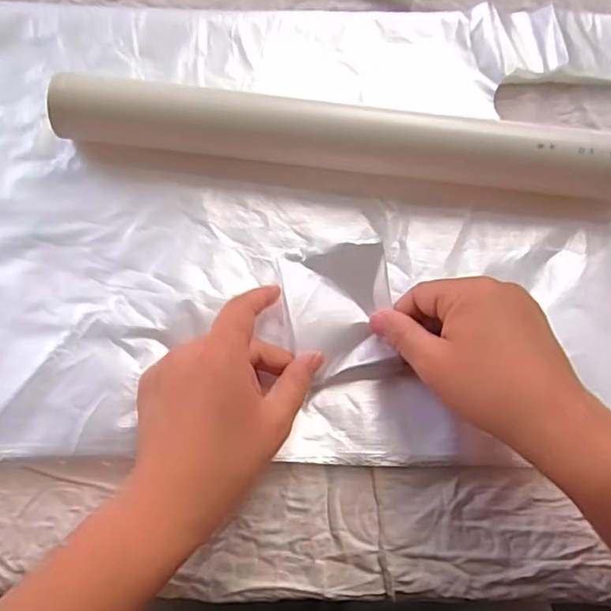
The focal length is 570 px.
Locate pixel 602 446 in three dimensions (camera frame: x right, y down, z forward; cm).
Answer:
(12.9, 6.2, 24.9)

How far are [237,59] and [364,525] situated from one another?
307 mm

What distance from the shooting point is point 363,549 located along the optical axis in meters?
0.31

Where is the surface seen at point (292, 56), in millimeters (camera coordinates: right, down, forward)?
(-9, -169, 392)

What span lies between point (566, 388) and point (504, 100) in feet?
0.72

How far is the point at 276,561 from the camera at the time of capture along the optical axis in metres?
0.31

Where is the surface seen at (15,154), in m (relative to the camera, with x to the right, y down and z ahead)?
(-0.185, -0.096, 0.361)

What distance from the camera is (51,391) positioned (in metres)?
0.32

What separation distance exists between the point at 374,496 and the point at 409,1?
0.34 m

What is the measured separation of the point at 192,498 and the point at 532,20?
375mm

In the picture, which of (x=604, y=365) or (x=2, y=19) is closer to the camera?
(x=604, y=365)

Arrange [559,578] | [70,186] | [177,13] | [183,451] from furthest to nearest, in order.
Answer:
1. [177,13]
2. [70,186]
3. [559,578]
4. [183,451]

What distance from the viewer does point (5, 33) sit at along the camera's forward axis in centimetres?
38.3

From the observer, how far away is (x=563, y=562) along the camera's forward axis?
31.4 cm

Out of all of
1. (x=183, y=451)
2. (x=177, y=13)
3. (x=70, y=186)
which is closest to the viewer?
(x=183, y=451)

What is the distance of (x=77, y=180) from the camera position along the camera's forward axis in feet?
1.17

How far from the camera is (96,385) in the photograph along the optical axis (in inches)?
12.59

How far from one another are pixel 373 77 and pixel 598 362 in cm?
23.3

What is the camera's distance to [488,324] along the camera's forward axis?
0.28m

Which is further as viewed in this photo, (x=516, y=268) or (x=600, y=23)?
(x=600, y=23)

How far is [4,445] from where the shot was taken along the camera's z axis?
0.31m

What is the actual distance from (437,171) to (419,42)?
0.10 m

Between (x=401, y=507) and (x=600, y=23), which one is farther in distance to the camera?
(x=600, y=23)
